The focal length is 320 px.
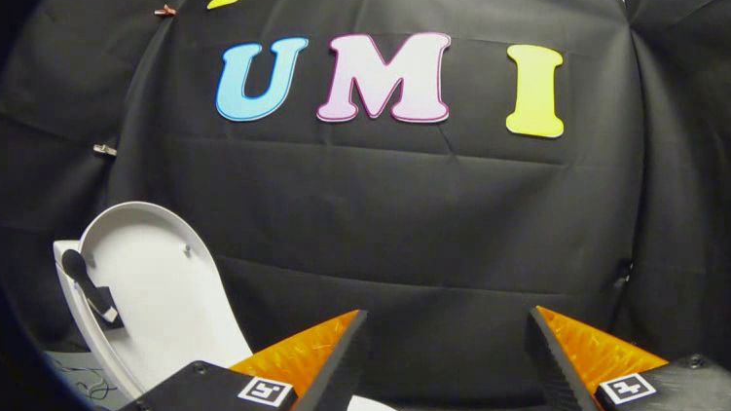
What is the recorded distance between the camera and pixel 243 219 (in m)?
0.87

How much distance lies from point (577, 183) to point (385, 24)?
0.78 m

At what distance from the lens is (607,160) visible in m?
0.66

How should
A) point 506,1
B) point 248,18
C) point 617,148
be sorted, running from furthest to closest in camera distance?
point 248,18, point 506,1, point 617,148

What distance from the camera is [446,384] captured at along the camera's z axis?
0.71m

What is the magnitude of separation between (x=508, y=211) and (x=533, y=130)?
255 mm

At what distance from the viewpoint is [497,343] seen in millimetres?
679

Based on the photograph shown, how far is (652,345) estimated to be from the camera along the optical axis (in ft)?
1.66

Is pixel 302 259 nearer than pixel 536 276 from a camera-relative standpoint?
No

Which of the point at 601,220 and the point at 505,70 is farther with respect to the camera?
the point at 505,70

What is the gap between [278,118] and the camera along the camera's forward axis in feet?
2.92

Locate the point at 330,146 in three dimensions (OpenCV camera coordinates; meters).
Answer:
(-0.098, -0.175, 0.834)

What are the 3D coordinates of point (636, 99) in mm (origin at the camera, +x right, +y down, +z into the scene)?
(792, -367, 652)

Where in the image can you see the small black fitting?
(93,291)

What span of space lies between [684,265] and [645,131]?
1.541ft

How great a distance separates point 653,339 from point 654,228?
361 millimetres

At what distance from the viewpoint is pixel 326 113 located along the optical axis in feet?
2.78

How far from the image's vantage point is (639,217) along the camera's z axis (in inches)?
24.87
